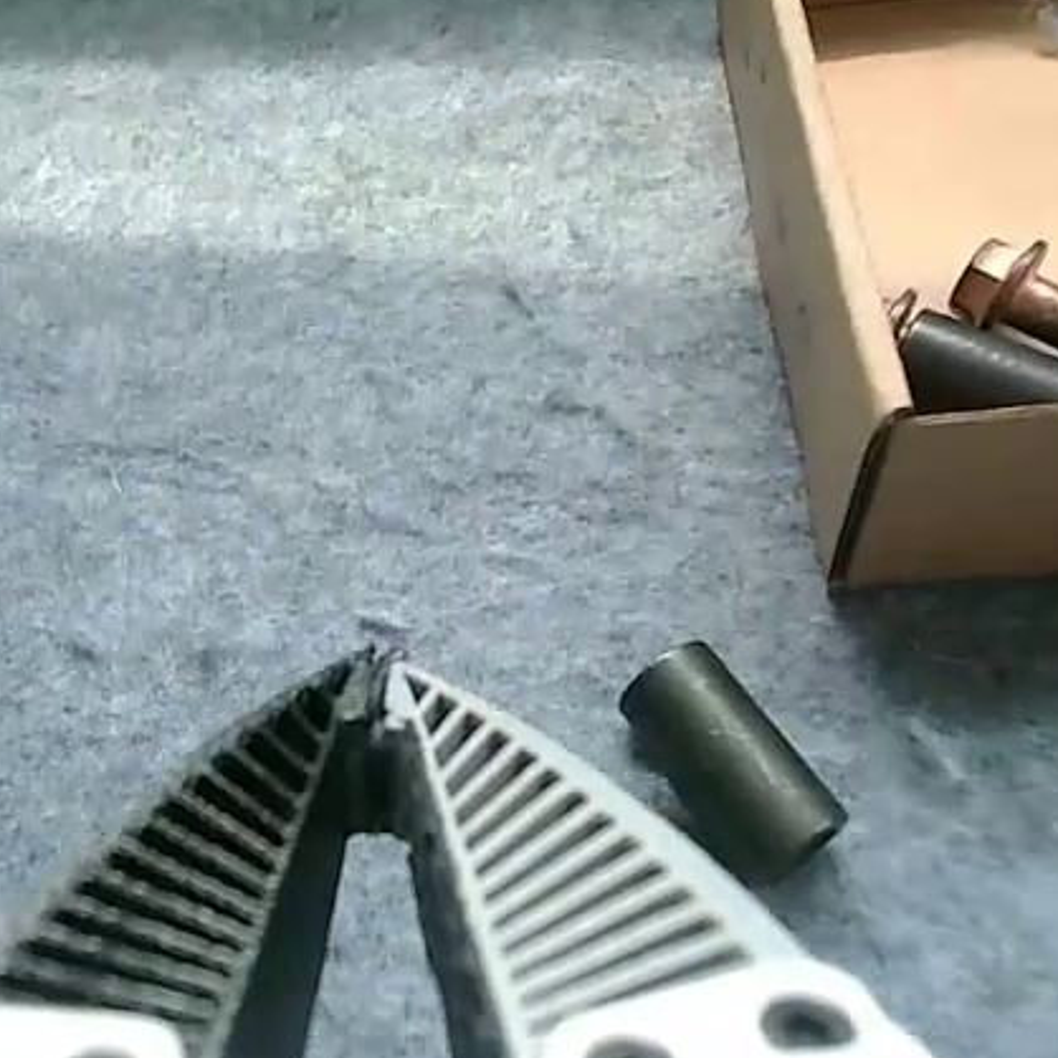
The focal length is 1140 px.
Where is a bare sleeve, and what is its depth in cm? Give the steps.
Position in the image: (732, 758)
Edge pixels: (643, 669), (801, 860)
Size in the image = sqrt((801 - 643)**2 + (860 - 669)**2) = 248 px
Real size ~ 3.5 cm
Distance = focal length * real size / size in the image = 1140 * 3.5 / 248 = 16.1 cm
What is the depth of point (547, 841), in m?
0.098
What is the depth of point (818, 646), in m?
0.191
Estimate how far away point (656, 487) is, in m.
0.212
